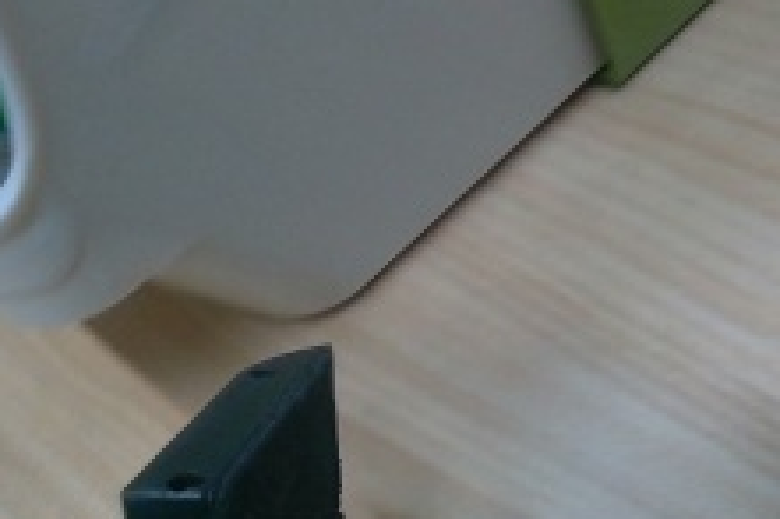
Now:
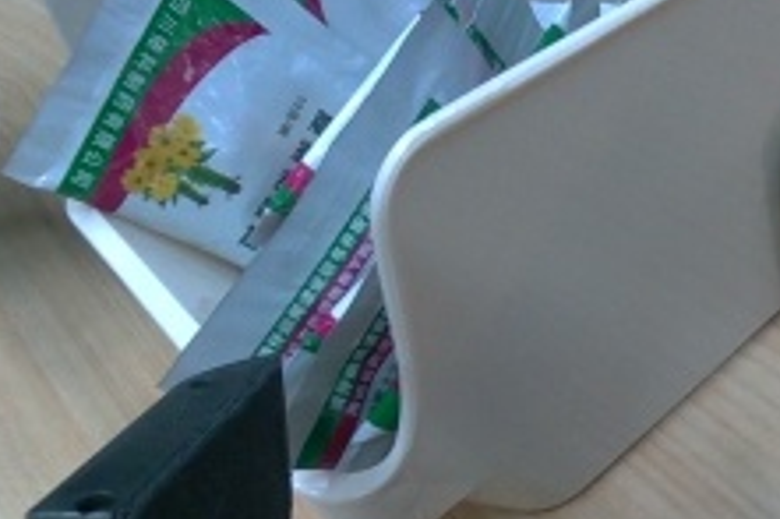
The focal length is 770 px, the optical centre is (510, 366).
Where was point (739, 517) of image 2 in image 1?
[547, 293]
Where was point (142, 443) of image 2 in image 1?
on the gripper
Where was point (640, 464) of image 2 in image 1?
[435, 256]
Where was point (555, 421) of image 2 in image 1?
[289, 169]
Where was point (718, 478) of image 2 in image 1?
[523, 259]
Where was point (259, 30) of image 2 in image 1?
out of view
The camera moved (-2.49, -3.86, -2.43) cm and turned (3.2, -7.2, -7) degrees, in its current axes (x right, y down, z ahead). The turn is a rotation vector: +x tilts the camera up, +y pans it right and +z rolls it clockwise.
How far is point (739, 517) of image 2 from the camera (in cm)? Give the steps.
Same point in image 1: (547, 293)
Lens distortion: small
Without the rotation = (547, 293) rotated by (-3.2, 7.2, 7) degrees = (651, 346)
Parallax in y = 346 - 517 = -171 px
Pixels from centre = 346 - 366 = -20 px
Depth = (focal length * move down - pixels from centre * move ahead) / parallax = (770 * (-3.86) - (-20) * (-2.43)) / (-171) = (-2972.2 - 48.6) / (-171) = -3020.8 / (-171) = 17.7 cm
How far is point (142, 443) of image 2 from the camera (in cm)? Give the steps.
Same point in image 1: it moves with the camera, so can't triangulate
Depth ~ 7.1 cm
